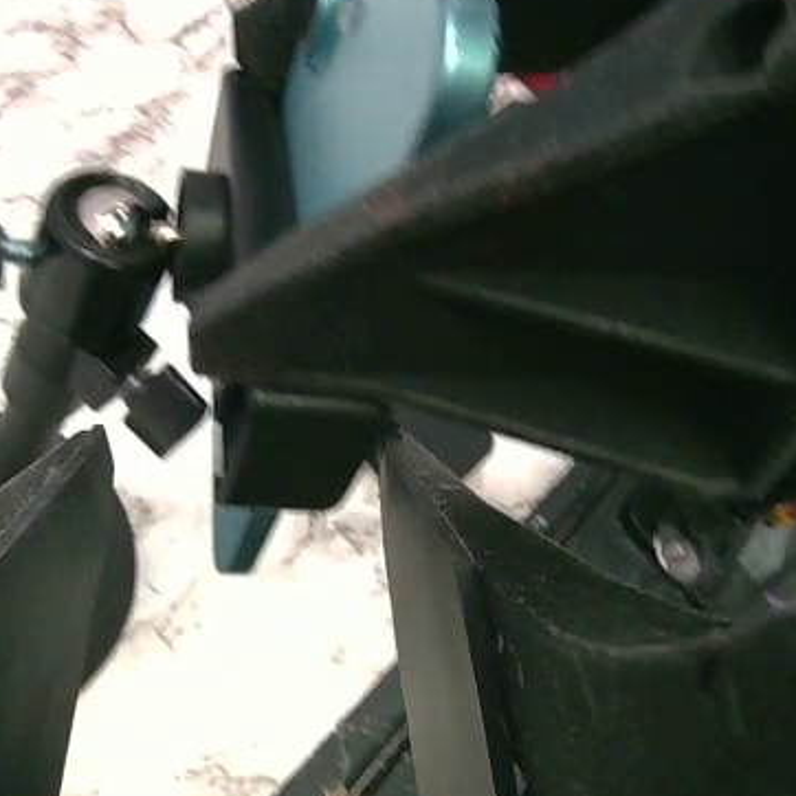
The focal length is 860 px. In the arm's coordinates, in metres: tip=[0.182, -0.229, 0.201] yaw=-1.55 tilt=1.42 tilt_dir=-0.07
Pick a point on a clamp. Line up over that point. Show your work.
Clamp: pixel (286, 447)
Spot straight below the gripper: (244, 455)
Offset right in the image ≈ 0.003 m
Offset up in the image ≈ -0.002 m
Image right, in the arm's axes = (cos(yaw), sin(yaw)) = (cos(-1.55), sin(-1.55)) = (0.021, -1.000)
Image up, in the arm's axes = (-sin(yaw), cos(yaw)) = (1.000, 0.021)
Move = offset right × image right + offset up × image up = 0.003 × (0.021, -1.000) + (-0.002) × (1.000, 0.021) = (-0.002, -0.003) m
Target = tip + move = (0.182, -0.229) + (-0.002, -0.003) = (0.180, -0.232) m
Length of the move = √((-0.002)² + (-0.003)²) = 0.004 m
Lined up already (within 0.02 m)? 0.004 < 0.02, so yes
